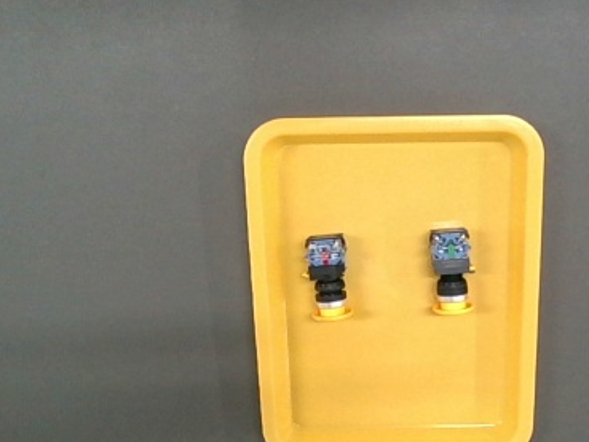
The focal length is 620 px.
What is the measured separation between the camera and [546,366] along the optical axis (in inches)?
22.63

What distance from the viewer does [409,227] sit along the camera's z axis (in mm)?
576

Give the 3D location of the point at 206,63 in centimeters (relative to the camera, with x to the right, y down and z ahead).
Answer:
(-7.7, -14.1, 58.4)

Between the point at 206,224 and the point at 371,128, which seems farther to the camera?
the point at 206,224

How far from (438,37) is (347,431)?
0.389 meters

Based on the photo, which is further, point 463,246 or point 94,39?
point 94,39

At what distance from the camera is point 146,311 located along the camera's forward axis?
0.629 meters

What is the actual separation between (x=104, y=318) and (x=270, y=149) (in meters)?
0.242

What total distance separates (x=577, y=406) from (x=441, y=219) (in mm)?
236

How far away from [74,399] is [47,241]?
165 millimetres

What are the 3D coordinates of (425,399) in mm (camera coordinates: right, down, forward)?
(131, 179, 598)

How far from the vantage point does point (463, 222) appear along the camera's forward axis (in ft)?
1.861

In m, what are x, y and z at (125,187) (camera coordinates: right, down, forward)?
(-0.157, -0.030, 0.614)

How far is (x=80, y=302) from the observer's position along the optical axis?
0.638m

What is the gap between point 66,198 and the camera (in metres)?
0.624

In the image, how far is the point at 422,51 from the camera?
553 mm

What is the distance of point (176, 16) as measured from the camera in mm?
583

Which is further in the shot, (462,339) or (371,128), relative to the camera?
(462,339)

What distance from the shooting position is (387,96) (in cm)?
56.3

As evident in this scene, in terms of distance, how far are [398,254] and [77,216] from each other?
12.17 inches

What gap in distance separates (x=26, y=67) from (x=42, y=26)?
0.040 meters
